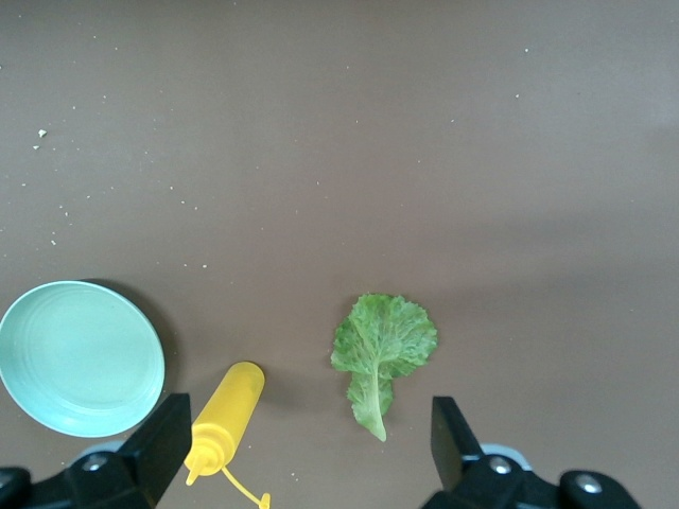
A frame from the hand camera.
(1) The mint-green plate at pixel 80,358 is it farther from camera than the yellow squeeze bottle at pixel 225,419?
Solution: Yes.
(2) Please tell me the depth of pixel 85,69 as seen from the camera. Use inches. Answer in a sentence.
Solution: I'd say 17.2 inches.
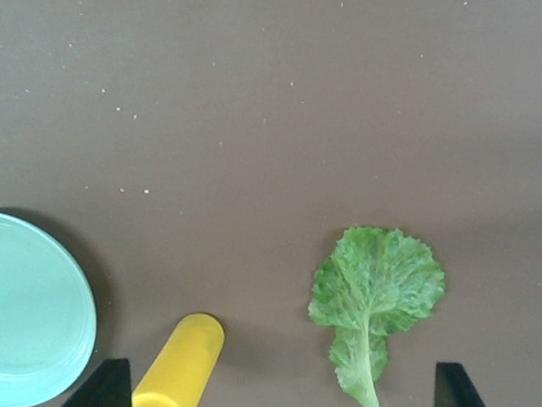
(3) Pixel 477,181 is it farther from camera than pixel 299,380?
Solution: No.
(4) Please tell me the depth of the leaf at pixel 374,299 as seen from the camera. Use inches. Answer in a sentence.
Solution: I'd say 18.2 inches.
